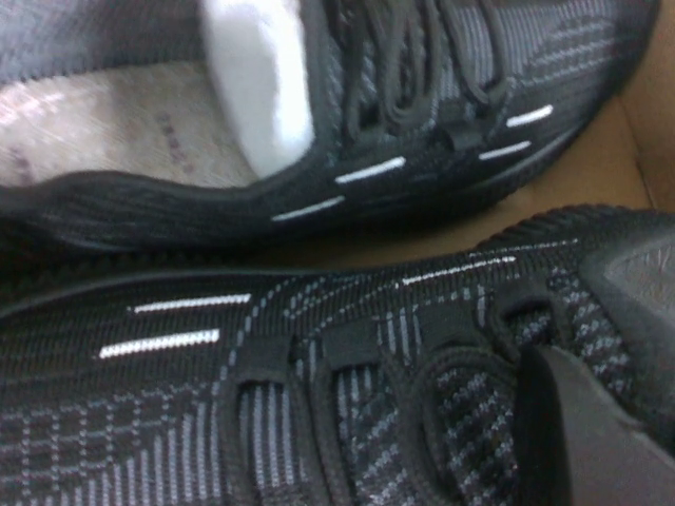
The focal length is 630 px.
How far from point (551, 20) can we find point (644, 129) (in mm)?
85

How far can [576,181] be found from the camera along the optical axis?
258 mm

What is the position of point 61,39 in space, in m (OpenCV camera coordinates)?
(-0.076, -0.063, 0.181)

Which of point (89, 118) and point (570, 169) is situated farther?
point (570, 169)

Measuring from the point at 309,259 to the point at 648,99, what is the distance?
5.74 inches

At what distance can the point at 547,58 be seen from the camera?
0.641 feet

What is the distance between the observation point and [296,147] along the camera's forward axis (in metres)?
0.18

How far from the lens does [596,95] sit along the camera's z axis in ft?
0.72

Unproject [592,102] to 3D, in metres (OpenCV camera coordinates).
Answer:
(0.089, -0.054, 0.220)

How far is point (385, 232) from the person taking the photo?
243 mm

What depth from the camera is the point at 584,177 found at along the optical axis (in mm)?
259

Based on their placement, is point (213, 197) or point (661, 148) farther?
point (661, 148)

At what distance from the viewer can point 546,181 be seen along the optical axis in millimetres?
257

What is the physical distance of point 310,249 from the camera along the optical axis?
9.35 inches

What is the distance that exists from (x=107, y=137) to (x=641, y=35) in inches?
7.31

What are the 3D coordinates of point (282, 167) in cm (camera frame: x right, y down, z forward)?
(-1.5, -2.7, 18.2)

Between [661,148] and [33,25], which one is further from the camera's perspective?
[661,148]

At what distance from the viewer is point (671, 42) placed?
9.25 inches

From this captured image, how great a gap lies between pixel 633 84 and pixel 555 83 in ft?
0.25

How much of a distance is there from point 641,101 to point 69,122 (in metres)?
0.21

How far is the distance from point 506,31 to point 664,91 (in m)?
0.09
